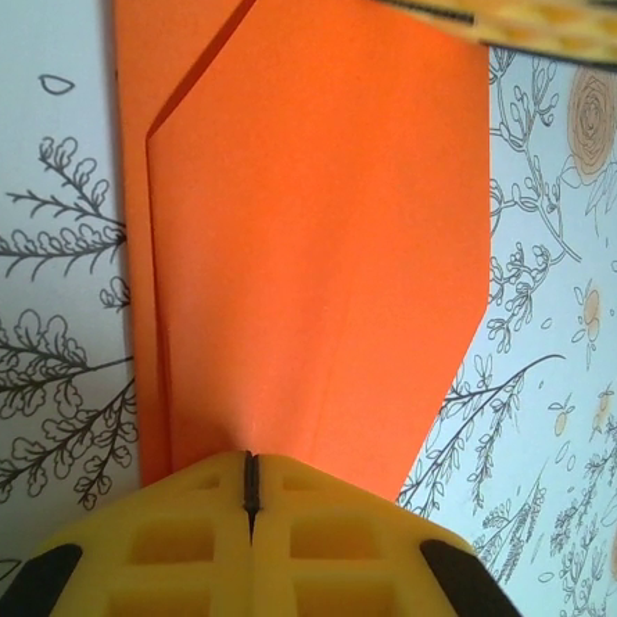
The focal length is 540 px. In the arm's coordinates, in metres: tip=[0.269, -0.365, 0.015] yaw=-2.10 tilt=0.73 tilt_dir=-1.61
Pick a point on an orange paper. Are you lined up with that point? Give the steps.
Orange paper: pixel (318, 229)
Where the gripper would land, going straight down: (239, 476)
Gap right in the image ≈ 0.018 m
Gap up in the image ≈ 0.043 m
Image right, in the arm's axes = (cos(yaw), sin(yaw)) = (cos(-2.10), sin(-2.10)) = (-0.505, -0.863)
Image up, in the arm's axes = (-sin(yaw), cos(yaw)) = (0.863, -0.505)
Move = gap right × image right + gap up × image up = 0.018 × (-0.505, -0.863) + 0.043 × (0.863, -0.505) = (0.028, -0.037) m
Goal = tip + move = (0.269, -0.365) + (0.028, -0.037) = (0.297, -0.402) m
Distance to move = √(0.028² + (-0.037)²) = 0.046 m
Lined up (within 0.02 m)? 0.046 ≥ 0.02, so no
